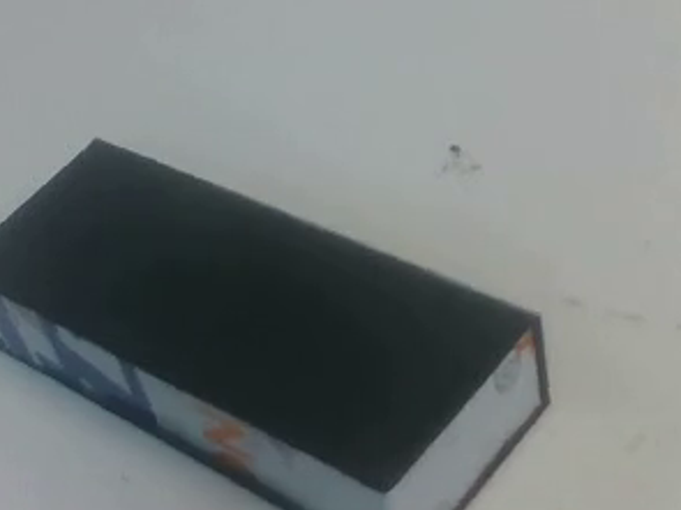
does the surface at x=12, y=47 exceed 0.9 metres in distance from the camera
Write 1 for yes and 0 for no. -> 0
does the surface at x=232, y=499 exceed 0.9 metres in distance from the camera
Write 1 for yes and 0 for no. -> 0
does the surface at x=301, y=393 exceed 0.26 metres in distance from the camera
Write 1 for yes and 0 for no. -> 1
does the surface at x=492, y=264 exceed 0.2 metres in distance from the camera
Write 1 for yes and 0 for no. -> 1
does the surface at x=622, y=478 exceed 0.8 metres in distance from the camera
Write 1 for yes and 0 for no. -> 0
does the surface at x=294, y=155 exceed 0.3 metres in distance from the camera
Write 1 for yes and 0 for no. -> 1
